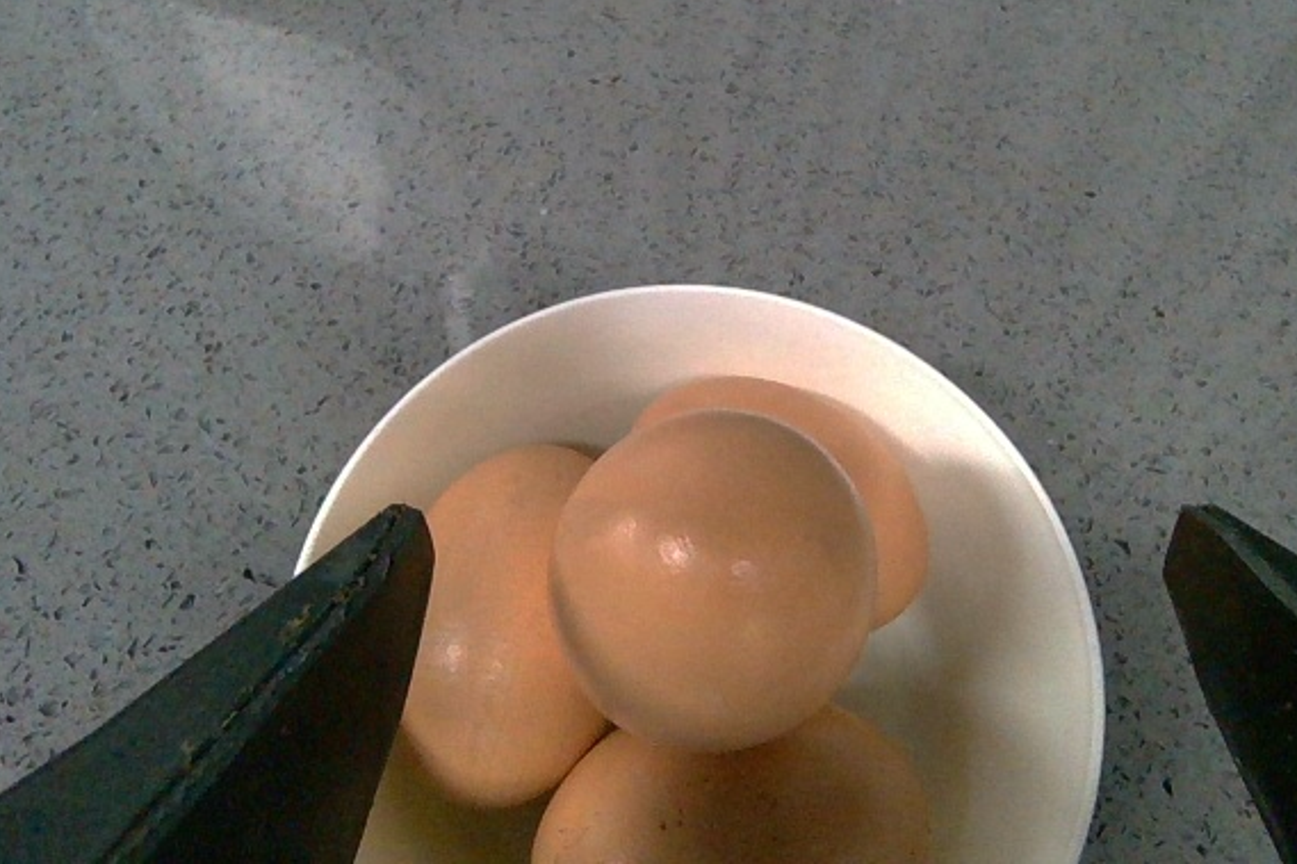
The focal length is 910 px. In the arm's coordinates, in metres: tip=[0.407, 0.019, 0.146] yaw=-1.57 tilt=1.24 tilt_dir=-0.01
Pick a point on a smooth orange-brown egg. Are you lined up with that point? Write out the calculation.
Smooth orange-brown egg: at (716, 577)
Spot straight below the gripper: (778, 531)
Gap right in the picture ≈ -0.007 m
Gap up in the picture ≈ -0.004 m
Picture right, in the arm's axes = (cos(yaw), sin(yaw)) = (cos(-1.57), sin(-1.57)) = (0.001, -1.000)
Picture up, in the arm's axes = (-sin(yaw), cos(yaw)) = (1.000, 0.001)
Move = gap right × picture right + gap up × picture up = -0.007 × (0.001, -1.000) + (-0.004) × (1.000, 0.001) = (-0.004, 0.007) m
Goal = tip + move = (0.407, 0.019) + (-0.004, 0.007) = (0.403, 0.026) m
Length of the move = √((-0.004)² + 0.007²) = 0.008 m
Lined up (within 0.02 m)? 0.008 < 0.02, so yes
